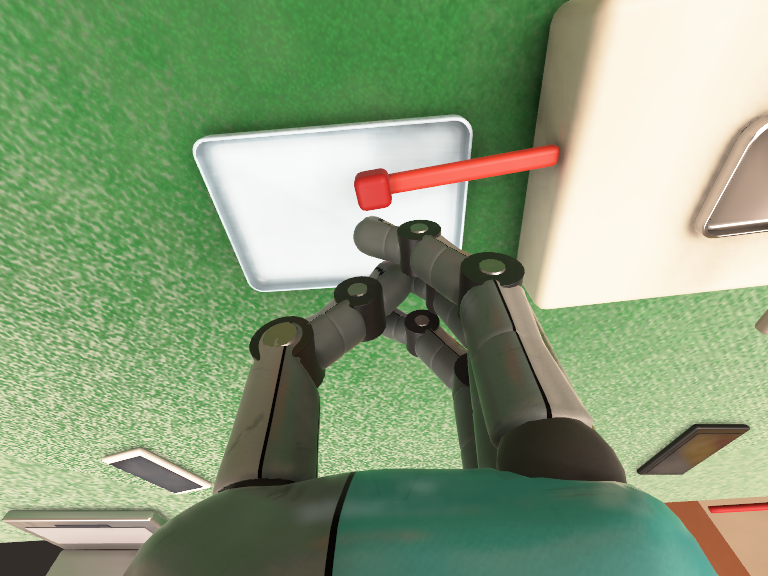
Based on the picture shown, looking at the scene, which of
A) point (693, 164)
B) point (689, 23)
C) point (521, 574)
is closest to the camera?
point (521, 574)

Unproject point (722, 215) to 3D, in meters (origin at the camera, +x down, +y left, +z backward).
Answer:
(-0.038, -0.177, -0.160)

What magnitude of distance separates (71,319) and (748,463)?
2.916ft

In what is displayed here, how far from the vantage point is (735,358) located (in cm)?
31.3

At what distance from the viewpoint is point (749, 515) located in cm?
183.4

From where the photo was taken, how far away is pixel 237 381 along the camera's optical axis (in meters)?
0.328

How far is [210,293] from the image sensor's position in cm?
25.4

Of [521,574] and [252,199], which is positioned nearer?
[521,574]

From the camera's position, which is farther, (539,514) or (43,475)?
(43,475)

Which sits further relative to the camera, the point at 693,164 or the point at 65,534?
the point at 65,534

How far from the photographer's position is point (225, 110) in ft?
0.569

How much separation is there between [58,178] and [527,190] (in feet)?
0.984

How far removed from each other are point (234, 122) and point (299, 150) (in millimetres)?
39

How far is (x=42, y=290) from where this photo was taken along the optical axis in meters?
0.250

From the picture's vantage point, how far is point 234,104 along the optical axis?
0.172 meters

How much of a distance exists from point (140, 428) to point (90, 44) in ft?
1.343

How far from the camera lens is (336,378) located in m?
0.326

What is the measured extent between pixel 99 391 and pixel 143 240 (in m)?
0.231

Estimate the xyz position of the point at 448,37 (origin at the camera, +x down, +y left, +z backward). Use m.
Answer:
(-0.127, -0.033, -0.155)

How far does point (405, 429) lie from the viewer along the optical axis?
1.290 feet

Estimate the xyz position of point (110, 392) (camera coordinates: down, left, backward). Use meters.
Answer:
(0.115, 0.301, -0.337)

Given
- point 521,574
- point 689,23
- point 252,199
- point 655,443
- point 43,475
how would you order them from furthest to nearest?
1. point 43,475
2. point 655,443
3. point 252,199
4. point 689,23
5. point 521,574

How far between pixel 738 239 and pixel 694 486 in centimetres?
60.4
